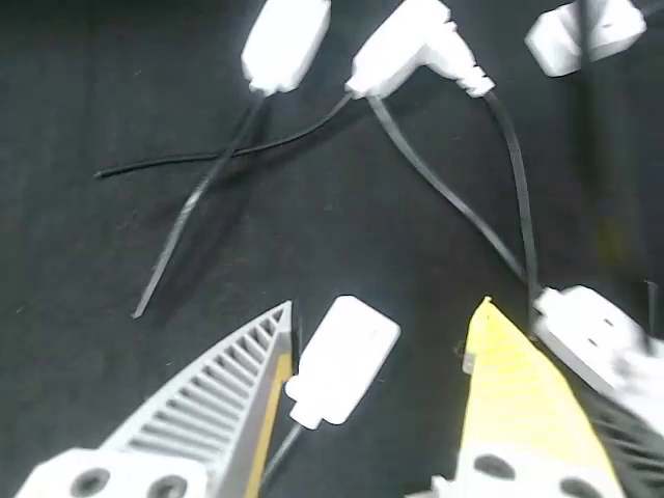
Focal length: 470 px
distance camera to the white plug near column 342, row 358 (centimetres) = 20
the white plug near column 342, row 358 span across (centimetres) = 3
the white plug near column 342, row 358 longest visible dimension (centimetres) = 6
